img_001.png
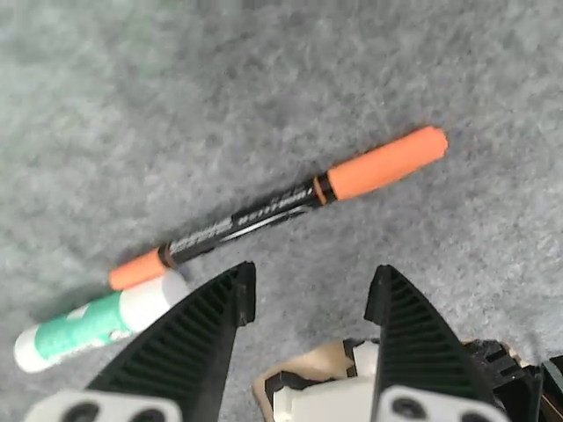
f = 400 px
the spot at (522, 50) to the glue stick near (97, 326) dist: 19 cm
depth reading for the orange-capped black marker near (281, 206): 15 cm
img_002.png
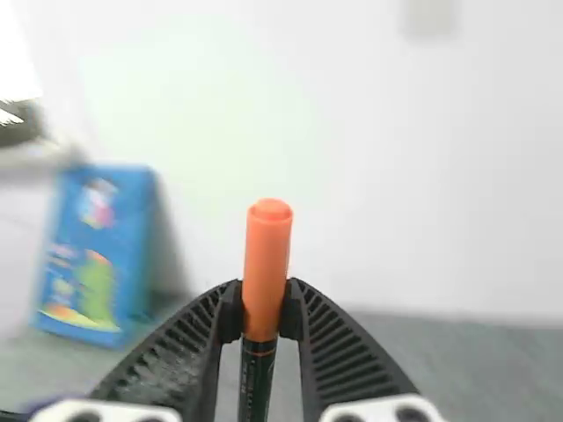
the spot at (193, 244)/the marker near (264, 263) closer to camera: the marker near (264, 263)
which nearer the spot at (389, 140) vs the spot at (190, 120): the spot at (389, 140)
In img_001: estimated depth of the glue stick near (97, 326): 16 cm
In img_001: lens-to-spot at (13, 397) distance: 21 cm
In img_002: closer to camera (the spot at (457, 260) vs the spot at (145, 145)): the spot at (457, 260)
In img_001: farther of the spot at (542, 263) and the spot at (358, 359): the spot at (358, 359)
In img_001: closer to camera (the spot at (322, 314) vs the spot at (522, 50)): the spot at (522, 50)
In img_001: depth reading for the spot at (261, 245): 16 cm
